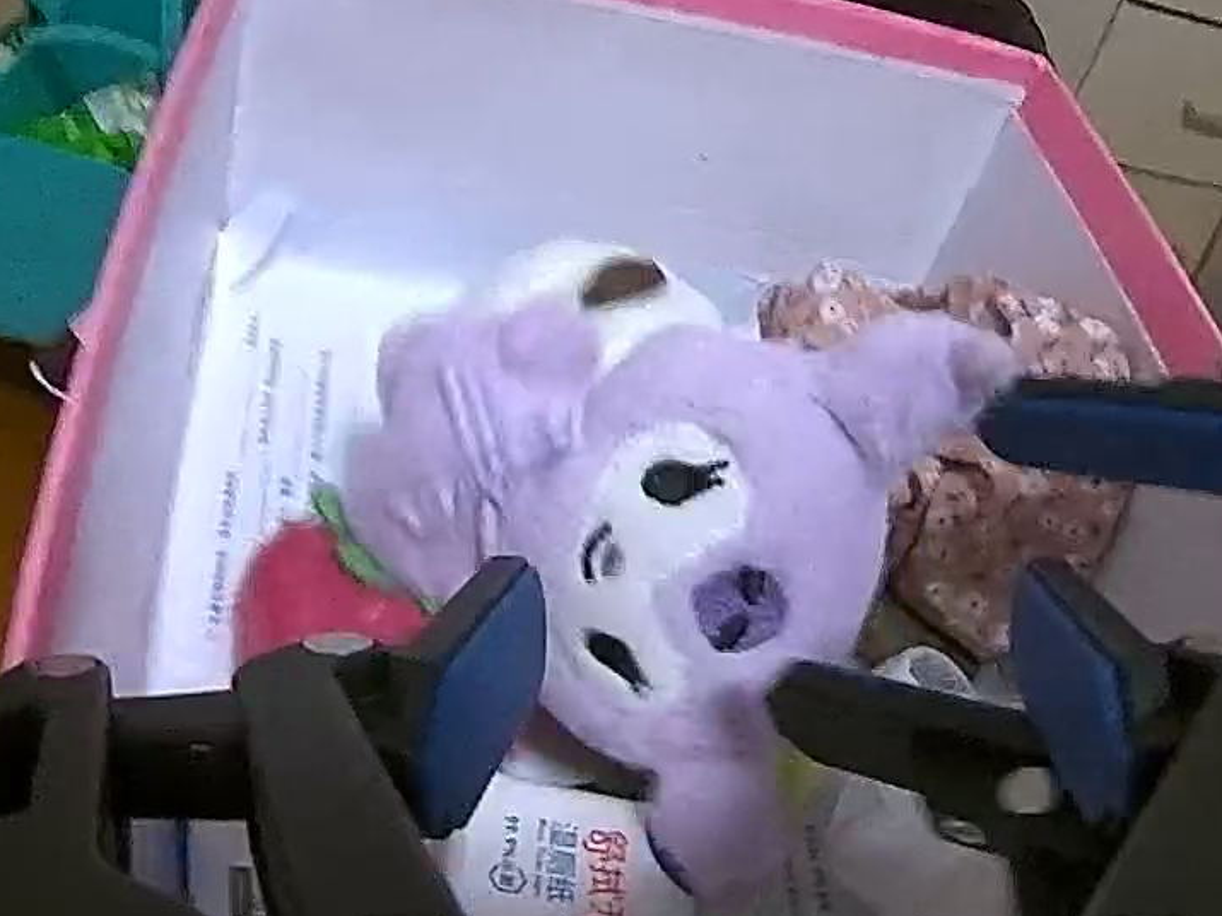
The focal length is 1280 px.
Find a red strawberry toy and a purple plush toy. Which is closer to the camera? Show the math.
Red strawberry toy: pixel (306, 585), depth ≈ 21.9 cm
Purple plush toy: pixel (696, 499), depth ≈ 19.9 cm
Compare the depths: 19.9 < 21.9
Closer: purple plush toy
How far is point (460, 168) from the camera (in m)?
0.32
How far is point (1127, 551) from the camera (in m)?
0.26
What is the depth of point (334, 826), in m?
0.07
